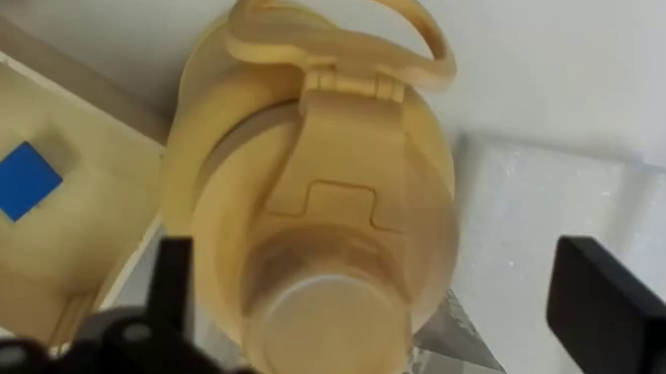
Q: how far away is the bottle at [322, 174] from the point at [208, 10]
A: 8.5 inches
Q: For this image, determine the depth of the bottle at [322, 174].
A: 7.6 inches
Q: How far away from the viewer does the point at [357, 262] sit?
A: 7.1 inches
Q: Compute the norm of the vector from the point at [573, 136] to the point at [136, 293].
A: 10.3 inches
